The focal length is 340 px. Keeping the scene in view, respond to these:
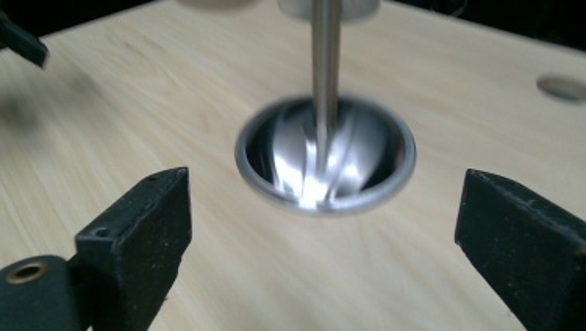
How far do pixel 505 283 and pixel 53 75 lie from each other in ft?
1.540

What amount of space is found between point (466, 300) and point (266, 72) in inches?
11.15

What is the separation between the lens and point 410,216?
23.4 centimetres

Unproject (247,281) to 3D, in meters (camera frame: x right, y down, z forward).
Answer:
(-0.027, 0.070, 0.205)

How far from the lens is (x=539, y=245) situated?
2.73 inches

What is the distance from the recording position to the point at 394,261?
0.211 m

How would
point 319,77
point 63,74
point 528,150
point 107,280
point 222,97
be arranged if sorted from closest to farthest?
point 107,280, point 319,77, point 528,150, point 222,97, point 63,74

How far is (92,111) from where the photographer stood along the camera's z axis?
33.4 centimetres

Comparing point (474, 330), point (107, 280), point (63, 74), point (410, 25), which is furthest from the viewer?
point (410, 25)

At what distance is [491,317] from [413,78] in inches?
9.51

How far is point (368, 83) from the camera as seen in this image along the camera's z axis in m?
0.350

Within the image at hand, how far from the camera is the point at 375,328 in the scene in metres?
0.184

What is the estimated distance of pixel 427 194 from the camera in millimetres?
247

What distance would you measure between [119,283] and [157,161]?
0.766ft

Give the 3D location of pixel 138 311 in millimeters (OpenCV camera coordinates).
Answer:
(-31, 29, 68)

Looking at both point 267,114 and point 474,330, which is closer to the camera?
point 474,330

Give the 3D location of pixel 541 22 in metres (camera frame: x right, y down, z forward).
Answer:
(0.870, -0.501, 1.179)

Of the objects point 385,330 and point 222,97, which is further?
point 222,97

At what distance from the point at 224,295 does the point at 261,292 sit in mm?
22

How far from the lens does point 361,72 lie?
0.365m

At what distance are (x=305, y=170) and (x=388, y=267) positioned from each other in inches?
3.62

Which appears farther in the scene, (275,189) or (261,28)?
(261,28)

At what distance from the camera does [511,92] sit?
32.9cm
